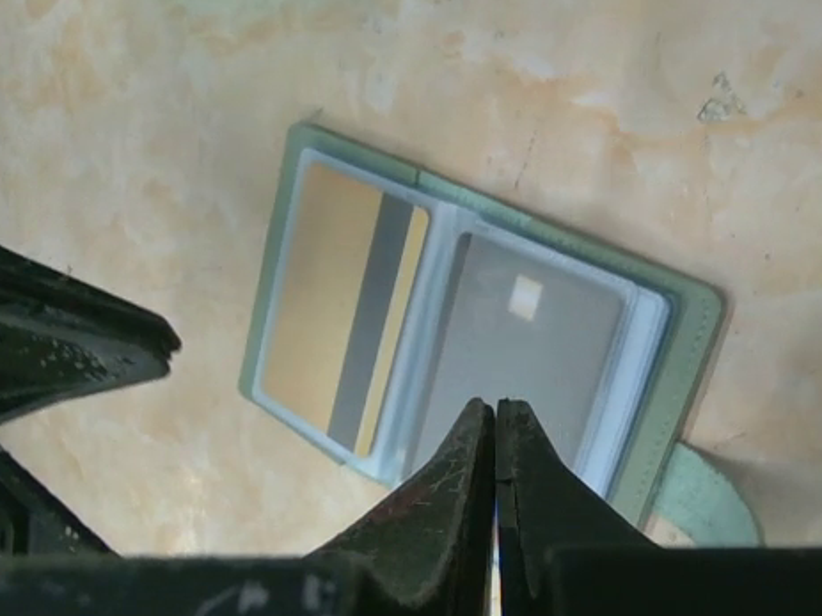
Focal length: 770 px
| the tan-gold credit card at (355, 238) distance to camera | 248 millimeters |
